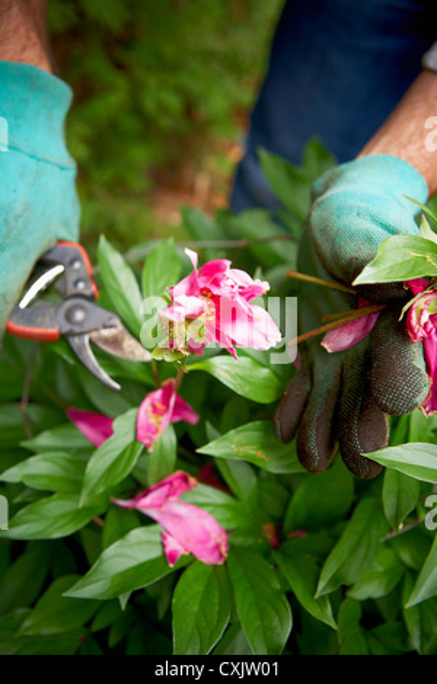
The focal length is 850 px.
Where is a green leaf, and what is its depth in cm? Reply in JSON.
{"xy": [126, 566], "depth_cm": 57.0}
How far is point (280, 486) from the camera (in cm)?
62.2
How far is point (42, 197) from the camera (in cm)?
61.6
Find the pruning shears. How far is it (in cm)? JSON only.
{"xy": [73, 312], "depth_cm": 61.0}
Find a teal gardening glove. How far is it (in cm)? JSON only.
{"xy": [375, 358], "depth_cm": 51.4}
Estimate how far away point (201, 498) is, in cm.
59.7
